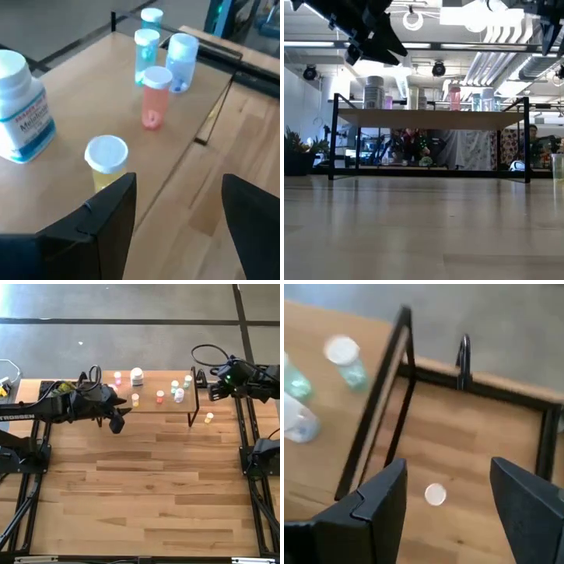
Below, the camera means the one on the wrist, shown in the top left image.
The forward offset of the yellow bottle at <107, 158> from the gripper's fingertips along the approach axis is 5 centimetres.
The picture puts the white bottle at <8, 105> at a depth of 18 centimetres.
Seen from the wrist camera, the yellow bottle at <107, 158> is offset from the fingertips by 4 centimetres left.
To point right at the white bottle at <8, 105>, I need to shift 12 centimetres left and 2 centimetres up.
